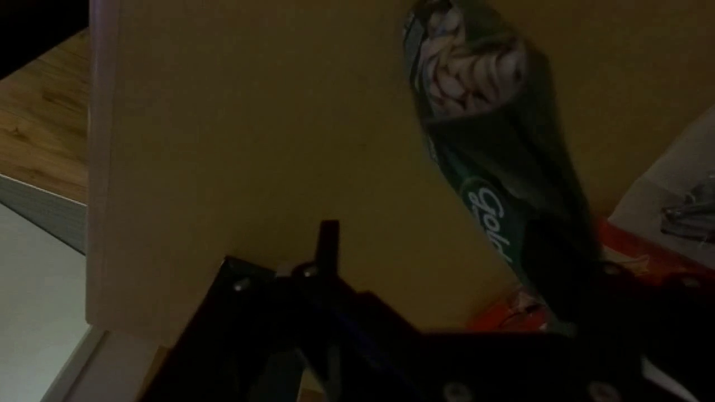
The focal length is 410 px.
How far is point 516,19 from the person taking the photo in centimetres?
24.5

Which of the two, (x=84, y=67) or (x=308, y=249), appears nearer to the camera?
(x=308, y=249)

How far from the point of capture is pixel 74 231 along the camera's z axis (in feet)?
5.534

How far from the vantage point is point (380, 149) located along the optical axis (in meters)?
0.315

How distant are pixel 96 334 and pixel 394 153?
3.901 feet

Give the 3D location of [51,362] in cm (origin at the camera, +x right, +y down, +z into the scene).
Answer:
(-113.9, 59.3, 151.2)

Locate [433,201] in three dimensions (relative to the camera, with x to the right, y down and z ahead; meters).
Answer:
(0.061, -0.001, 0.344)

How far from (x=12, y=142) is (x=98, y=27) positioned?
1509 millimetres

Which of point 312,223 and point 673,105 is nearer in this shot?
point 673,105

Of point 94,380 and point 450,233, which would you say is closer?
point 450,233

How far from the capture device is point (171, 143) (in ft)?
1.089

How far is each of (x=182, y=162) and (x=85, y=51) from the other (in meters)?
1.088

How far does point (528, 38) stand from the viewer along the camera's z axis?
252 millimetres

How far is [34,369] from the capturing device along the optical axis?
1.476 meters

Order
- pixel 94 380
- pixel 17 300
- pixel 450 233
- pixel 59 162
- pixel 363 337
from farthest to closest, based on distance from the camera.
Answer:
pixel 17 300, pixel 59 162, pixel 94 380, pixel 450 233, pixel 363 337

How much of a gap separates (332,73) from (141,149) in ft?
0.588

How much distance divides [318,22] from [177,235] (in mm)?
261

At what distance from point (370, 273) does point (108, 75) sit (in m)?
0.281

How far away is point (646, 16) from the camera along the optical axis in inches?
9.34

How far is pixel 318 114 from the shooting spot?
0.300 metres

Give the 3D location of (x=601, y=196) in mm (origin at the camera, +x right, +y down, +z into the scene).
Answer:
(189, -4, 321)

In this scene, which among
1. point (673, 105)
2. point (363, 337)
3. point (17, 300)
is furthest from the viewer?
point (17, 300)

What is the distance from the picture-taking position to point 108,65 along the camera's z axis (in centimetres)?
29.1
